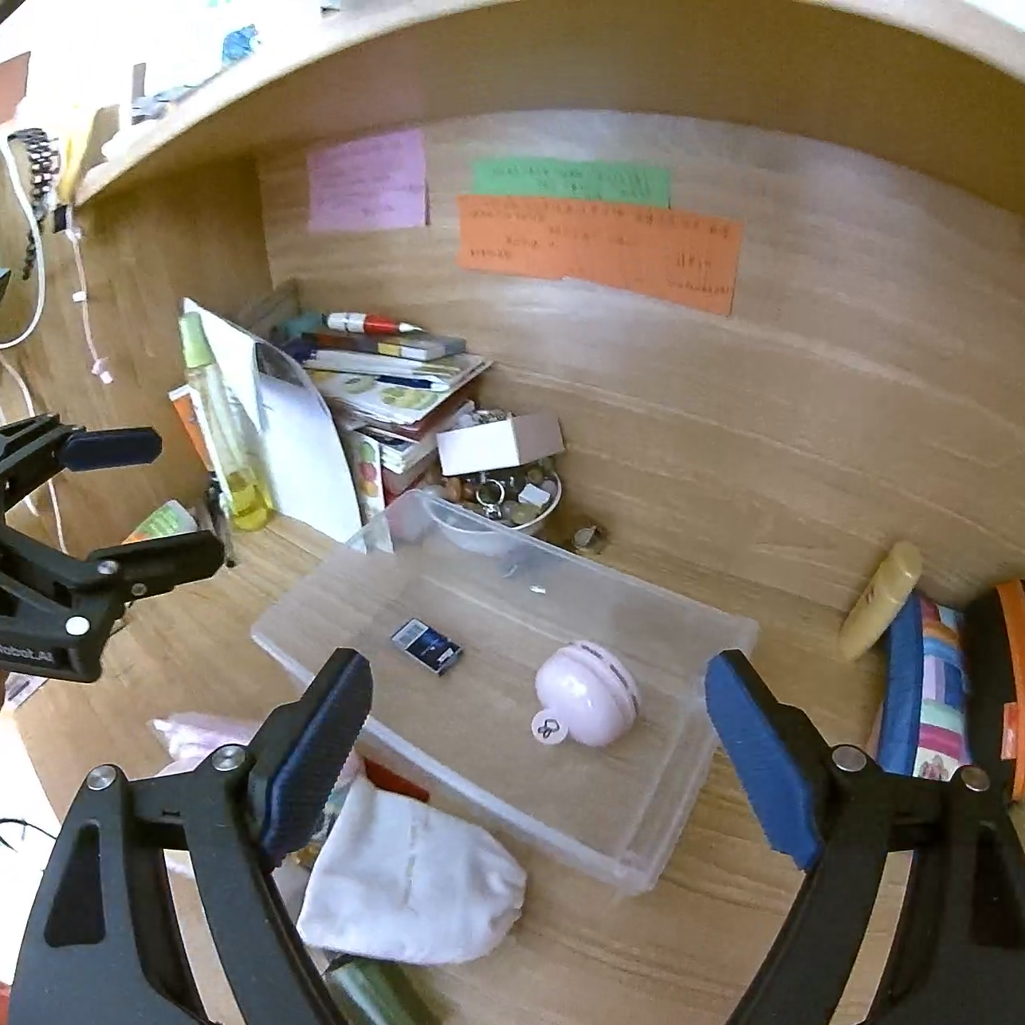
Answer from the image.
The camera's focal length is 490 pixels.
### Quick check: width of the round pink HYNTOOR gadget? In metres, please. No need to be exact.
0.06 meters.

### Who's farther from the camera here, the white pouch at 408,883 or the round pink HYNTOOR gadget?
The round pink HYNTOOR gadget.

